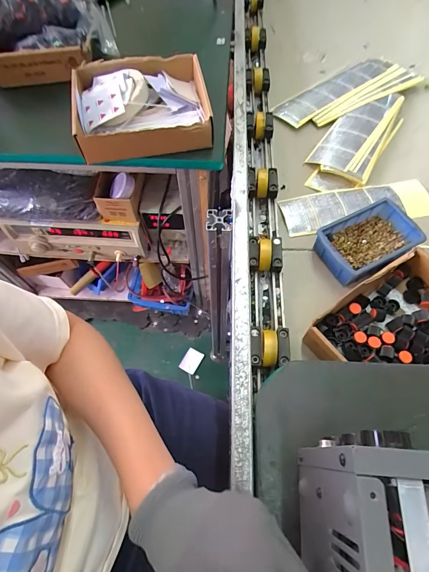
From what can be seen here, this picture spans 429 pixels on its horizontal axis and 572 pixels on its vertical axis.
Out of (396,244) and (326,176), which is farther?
(326,176)

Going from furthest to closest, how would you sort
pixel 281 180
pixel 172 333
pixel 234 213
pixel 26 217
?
pixel 172 333 → pixel 26 217 → pixel 281 180 → pixel 234 213

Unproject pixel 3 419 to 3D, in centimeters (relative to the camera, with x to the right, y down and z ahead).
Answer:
(-14.0, 8.9, 21.6)

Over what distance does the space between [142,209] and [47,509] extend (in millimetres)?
609

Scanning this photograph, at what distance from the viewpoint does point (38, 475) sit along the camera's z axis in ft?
0.761

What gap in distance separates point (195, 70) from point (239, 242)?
0.336 meters

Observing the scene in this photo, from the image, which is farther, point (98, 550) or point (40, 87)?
point (40, 87)

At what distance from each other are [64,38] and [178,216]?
15.42 inches

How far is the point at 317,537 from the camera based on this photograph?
268 mm

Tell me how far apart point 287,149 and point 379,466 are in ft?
1.892

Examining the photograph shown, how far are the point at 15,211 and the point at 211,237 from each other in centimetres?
51.5

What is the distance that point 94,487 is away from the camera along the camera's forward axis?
32.7 centimetres

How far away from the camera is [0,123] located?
2.214 feet

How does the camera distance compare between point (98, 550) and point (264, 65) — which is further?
point (264, 65)

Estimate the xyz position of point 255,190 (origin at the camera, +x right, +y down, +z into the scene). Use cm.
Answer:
(6.9, -16.0, 54.8)

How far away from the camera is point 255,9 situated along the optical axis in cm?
87.7

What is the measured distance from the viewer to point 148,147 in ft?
1.703

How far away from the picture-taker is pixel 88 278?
3.688 ft

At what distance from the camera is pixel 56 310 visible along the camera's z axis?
0.344m

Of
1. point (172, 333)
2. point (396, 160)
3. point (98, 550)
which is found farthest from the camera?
point (172, 333)

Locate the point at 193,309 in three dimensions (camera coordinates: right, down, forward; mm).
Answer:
(-80, 86, 1216)

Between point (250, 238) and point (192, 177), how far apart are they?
0.189 metres

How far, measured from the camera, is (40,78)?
23.63 inches
